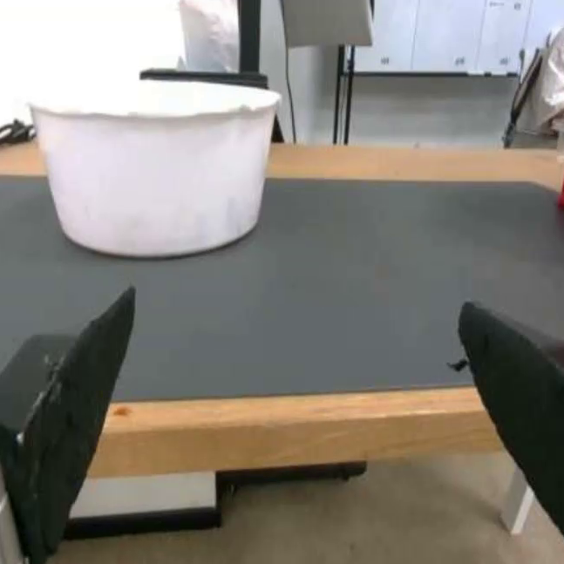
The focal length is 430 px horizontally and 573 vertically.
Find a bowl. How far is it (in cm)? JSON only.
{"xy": [154, 166], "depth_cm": 32.2}
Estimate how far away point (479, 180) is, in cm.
62.5
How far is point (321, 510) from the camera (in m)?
1.192
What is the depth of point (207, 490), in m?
1.114
